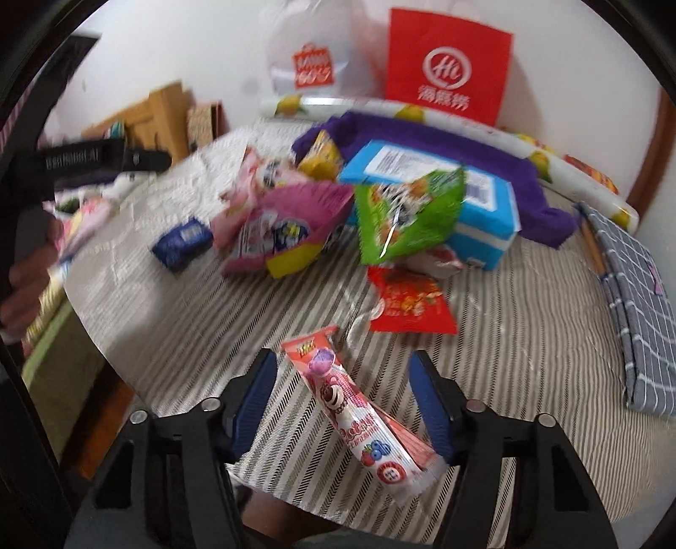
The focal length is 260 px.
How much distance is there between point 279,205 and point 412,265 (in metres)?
0.10

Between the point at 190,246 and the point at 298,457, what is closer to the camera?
the point at 298,457

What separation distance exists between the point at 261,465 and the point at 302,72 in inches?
23.95

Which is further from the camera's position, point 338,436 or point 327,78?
point 327,78

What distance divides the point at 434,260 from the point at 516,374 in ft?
0.35

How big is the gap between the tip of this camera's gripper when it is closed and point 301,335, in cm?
5.2

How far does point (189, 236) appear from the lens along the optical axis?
21.3cm

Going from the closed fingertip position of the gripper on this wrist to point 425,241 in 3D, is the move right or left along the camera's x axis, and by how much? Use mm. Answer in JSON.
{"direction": "right", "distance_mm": 48}

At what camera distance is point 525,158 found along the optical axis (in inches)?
12.98

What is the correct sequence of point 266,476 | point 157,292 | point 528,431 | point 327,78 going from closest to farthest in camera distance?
point 528,431, point 266,476, point 157,292, point 327,78

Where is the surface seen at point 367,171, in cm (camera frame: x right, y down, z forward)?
(2.1, -9.6, 20.1)

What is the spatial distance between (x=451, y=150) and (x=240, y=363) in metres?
0.44

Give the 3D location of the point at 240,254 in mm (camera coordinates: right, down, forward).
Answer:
(-77, -25, 183)

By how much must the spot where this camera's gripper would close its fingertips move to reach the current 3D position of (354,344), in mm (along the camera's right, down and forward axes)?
(6, 2, 40)

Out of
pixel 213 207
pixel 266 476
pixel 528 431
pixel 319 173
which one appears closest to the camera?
pixel 528 431

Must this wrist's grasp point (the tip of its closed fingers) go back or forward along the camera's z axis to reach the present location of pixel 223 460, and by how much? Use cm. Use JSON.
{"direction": "back", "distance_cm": 7.0}

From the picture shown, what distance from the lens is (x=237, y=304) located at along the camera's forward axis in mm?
187

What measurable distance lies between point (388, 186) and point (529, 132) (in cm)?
55.6

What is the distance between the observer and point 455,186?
137 millimetres

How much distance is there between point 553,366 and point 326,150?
29.6 centimetres

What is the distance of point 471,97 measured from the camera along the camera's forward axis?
0.34m

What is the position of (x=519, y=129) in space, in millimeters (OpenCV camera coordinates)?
(408, -364, 412)

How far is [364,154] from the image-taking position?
221 mm

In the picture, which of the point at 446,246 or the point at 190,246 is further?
the point at 190,246

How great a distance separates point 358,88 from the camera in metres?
0.40

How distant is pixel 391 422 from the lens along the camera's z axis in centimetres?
11.1

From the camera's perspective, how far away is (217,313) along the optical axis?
18.1 centimetres
